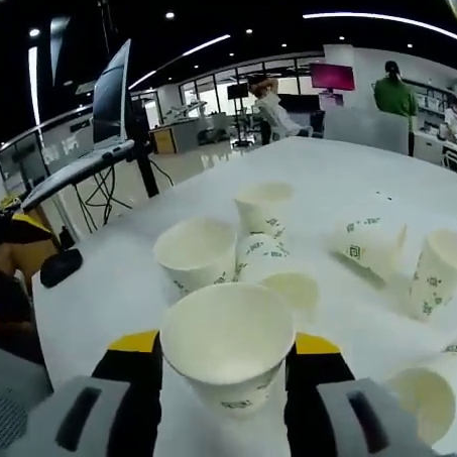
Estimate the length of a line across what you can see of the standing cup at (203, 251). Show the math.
Real span: about 6.6 cm
Endpoints: (159, 264), (236, 242)
Span in pixels = sqrt((236 - 159)^2 + (264 - 242)^2) = 80 px
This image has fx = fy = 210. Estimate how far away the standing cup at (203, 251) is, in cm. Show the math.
Distance = focal length * real span / span in pixels = 210 * 6.6 / 80 = 17.3 cm
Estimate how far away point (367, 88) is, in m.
2.634
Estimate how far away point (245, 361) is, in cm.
7.8
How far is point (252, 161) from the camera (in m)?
0.648
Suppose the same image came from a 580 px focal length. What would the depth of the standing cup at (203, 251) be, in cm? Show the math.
Distance = focal length * real span / span in pixels = 580 * 6.6 / 80 = 47.9 cm
